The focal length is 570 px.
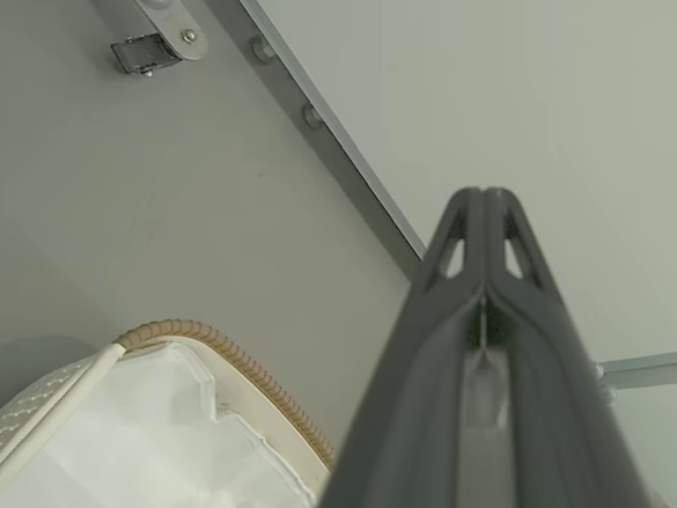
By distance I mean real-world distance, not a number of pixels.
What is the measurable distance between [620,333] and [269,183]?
1.891 feet

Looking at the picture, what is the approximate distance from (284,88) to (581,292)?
526mm

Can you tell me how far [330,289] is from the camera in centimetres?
79.8

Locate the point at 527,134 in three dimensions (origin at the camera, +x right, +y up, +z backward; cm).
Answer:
(23.1, 14.6, -65.5)

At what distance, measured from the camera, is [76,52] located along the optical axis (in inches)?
23.12

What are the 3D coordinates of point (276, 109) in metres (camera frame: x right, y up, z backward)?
(-0.083, 0.198, -0.783)

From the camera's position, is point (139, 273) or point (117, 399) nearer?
point (117, 399)

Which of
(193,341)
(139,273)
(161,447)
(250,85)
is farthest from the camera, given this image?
(250,85)

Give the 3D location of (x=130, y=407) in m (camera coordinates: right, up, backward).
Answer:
(-0.151, -0.113, -0.481)

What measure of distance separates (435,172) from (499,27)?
0.748 ft

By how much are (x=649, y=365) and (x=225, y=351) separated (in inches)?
28.53

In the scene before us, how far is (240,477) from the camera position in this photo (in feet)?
1.80

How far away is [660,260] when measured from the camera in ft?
2.33

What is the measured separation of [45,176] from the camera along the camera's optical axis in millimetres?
549

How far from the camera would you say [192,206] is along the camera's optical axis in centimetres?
65.9

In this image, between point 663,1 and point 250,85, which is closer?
point 663,1

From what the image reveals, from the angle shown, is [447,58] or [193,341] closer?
[193,341]

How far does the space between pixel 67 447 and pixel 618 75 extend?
598 millimetres

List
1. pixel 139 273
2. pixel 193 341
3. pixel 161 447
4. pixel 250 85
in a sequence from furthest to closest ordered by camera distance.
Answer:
pixel 250 85, pixel 139 273, pixel 161 447, pixel 193 341

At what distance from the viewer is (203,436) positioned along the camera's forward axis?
0.52m

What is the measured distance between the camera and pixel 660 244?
695 millimetres

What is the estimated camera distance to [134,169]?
615 mm

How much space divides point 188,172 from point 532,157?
1.331 ft
